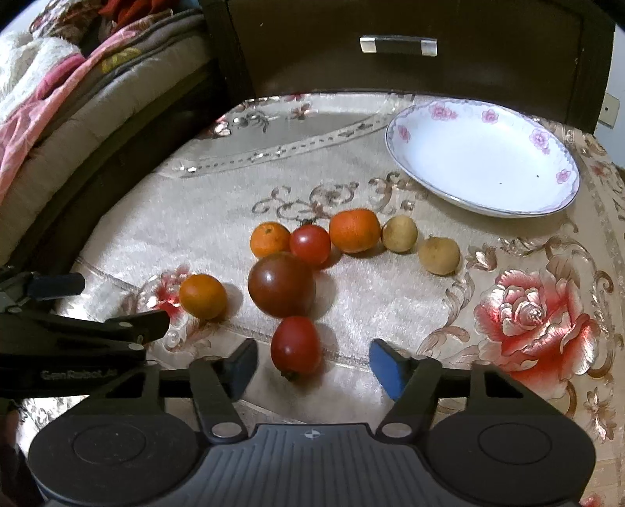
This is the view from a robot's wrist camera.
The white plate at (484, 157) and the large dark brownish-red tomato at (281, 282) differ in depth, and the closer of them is the large dark brownish-red tomato.
